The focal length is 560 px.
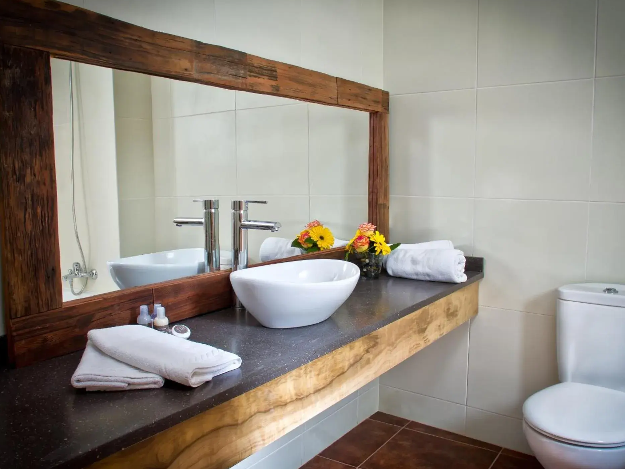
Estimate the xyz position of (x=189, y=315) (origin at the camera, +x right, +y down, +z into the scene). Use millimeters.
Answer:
(-373, 246, 1710)

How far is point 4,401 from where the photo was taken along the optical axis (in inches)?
44.2

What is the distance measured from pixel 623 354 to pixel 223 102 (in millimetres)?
1711

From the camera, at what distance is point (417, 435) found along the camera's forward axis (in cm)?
267

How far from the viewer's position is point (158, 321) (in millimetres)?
1476

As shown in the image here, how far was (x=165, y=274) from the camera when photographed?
1.67m

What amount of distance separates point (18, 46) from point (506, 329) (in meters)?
2.15

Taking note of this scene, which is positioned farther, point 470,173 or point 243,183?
point 470,173

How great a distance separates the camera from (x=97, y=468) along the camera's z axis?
950 millimetres

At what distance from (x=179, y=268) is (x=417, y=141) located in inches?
56.0

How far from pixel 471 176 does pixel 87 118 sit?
1.70m

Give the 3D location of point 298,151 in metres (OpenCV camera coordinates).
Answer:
(-0.05, -0.32, 2.21)

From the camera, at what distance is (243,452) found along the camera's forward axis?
1258 millimetres

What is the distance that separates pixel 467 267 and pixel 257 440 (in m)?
1.55

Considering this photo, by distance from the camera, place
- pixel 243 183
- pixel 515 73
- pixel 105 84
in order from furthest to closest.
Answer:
1. pixel 515 73
2. pixel 243 183
3. pixel 105 84

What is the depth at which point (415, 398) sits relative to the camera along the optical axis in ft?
9.25

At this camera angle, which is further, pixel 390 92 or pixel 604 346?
pixel 390 92

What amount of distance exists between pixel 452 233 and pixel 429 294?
24.8 inches

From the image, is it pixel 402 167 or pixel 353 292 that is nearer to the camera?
pixel 353 292

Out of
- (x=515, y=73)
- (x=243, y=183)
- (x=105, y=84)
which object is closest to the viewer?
(x=105, y=84)

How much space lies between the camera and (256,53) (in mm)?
1951

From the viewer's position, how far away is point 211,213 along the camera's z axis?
5.84ft

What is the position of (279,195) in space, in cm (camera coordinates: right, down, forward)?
(-12, -14, 208)
